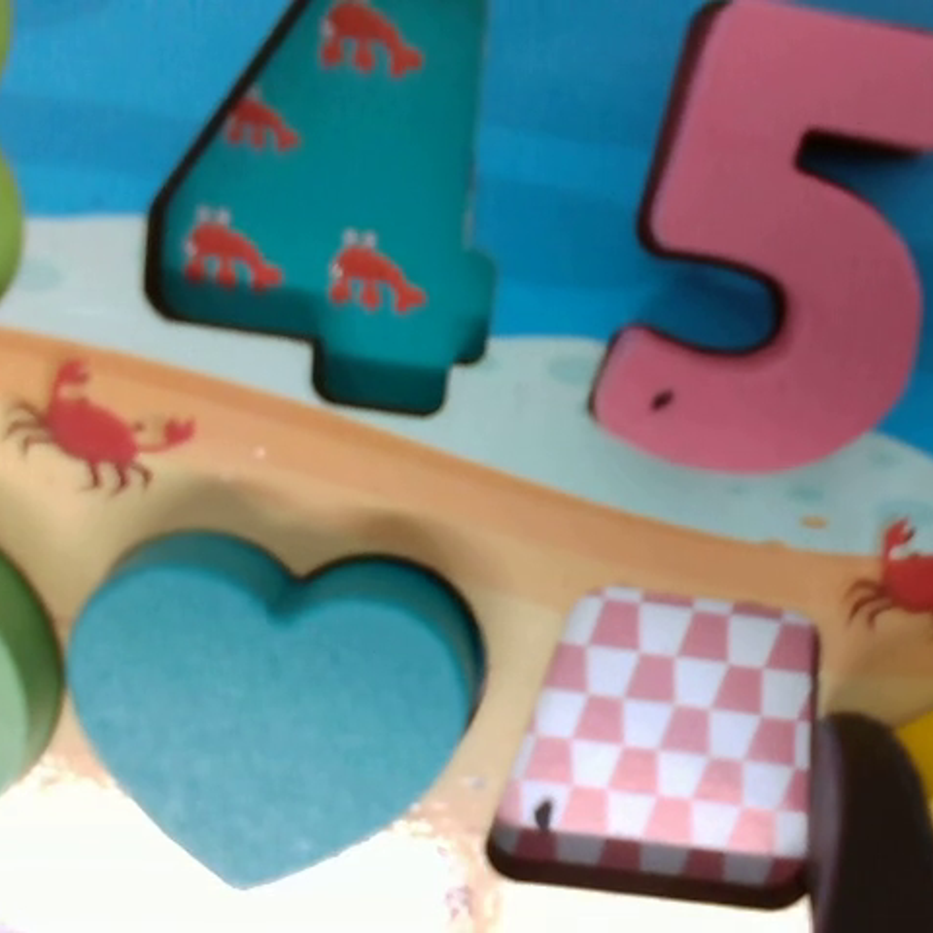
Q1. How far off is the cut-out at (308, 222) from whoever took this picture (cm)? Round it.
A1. 11 cm or so.

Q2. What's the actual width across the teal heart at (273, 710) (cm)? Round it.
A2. Just about 3 cm.

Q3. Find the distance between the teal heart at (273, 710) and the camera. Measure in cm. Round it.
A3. The depth is 11 cm.

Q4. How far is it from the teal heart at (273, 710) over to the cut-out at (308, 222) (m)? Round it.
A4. ~0.05 m

